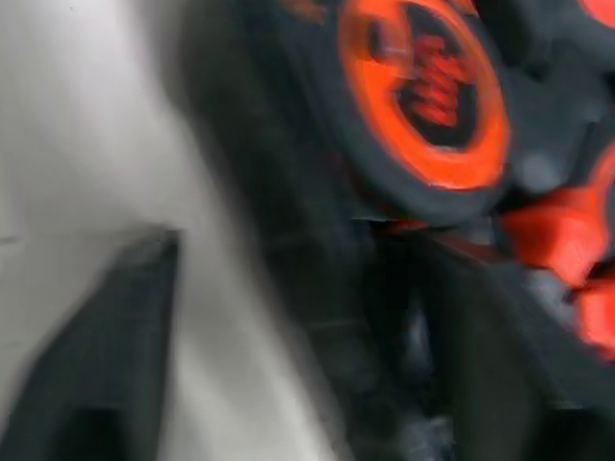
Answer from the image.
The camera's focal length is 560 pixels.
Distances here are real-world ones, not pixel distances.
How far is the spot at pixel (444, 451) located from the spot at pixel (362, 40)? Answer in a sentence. The spot at pixel (444, 451) and the spot at pixel (362, 40) sit about 7.6 centimeters from each other.
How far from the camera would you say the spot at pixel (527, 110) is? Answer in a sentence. Along the camera's viewing axis, the spot at pixel (527, 110) is 14.1 centimeters out.
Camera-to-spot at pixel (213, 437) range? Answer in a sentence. The camera sees the spot at pixel (213, 437) at a depth of 10.2 centimeters.
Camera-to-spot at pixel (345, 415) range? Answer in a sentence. Measured from the camera, the spot at pixel (345, 415) is 10.8 centimeters away.
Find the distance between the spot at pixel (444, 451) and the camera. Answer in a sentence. The estimated depth of the spot at pixel (444, 451) from the camera is 9.8 centimeters.
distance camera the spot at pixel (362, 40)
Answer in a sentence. The picture puts the spot at pixel (362, 40) at a depth of 10.6 centimeters.
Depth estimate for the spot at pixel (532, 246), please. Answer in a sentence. From where the picture was taken, the spot at pixel (532, 246) is about 13.3 centimeters away.
